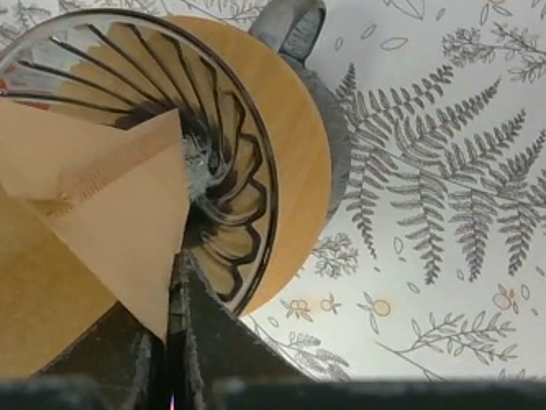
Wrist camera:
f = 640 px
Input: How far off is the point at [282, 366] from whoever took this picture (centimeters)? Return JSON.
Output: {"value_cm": 8.4}
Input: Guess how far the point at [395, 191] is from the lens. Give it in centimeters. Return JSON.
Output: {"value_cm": 33.1}
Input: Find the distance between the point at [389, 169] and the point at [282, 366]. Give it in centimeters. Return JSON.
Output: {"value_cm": 25.5}
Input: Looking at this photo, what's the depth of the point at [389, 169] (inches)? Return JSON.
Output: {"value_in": 13.0}
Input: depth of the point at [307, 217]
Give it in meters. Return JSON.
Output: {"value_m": 0.236}
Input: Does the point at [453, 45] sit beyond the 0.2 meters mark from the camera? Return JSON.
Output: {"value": true}
